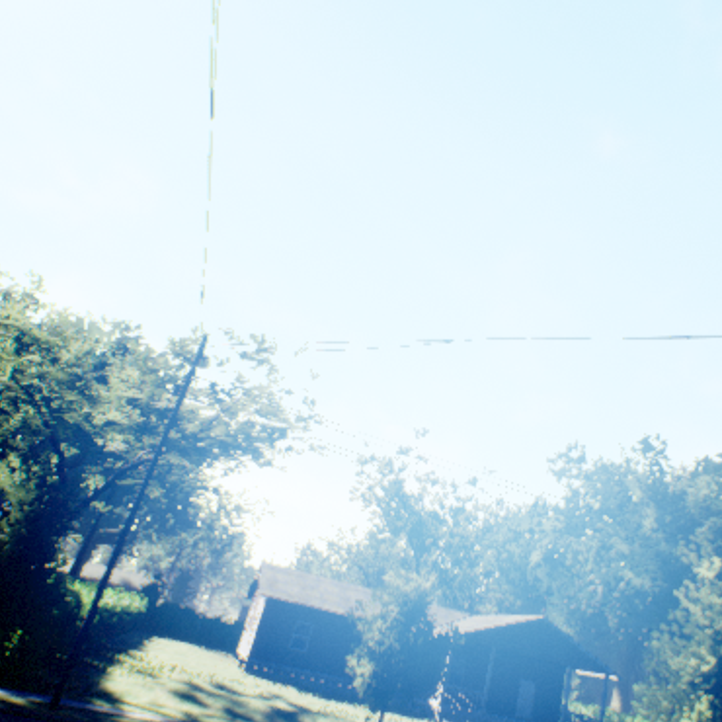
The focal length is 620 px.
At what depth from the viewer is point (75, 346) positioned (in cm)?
2357

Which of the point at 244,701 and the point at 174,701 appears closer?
the point at 174,701

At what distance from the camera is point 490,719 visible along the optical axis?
1264 inches

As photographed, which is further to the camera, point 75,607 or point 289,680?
point 289,680

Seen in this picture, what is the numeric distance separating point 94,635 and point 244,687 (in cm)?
907

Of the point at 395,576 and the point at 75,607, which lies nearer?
the point at 395,576

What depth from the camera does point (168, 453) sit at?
30.5m

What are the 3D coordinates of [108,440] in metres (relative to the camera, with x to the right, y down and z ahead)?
(-11.70, 4.06, 31.85)

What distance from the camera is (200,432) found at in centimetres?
2791

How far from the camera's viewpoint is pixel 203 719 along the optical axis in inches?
876

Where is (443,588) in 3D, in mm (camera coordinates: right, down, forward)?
(10040, 26883, 70296)

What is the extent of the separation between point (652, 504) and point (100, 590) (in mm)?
69657

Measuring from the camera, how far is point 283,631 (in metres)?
36.5

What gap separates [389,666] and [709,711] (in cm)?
1111

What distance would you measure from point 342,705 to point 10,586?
16605mm

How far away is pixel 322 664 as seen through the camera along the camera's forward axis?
36246 mm

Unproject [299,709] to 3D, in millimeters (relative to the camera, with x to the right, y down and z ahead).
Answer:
(-2391, 14796, 25959)

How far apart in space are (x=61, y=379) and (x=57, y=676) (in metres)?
10.9

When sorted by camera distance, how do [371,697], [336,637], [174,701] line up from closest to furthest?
1. [371,697]
2. [174,701]
3. [336,637]

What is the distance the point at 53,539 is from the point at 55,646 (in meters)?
7.05

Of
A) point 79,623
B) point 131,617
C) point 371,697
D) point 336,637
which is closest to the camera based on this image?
point 371,697

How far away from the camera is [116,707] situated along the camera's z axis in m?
21.4

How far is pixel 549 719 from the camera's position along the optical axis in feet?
123
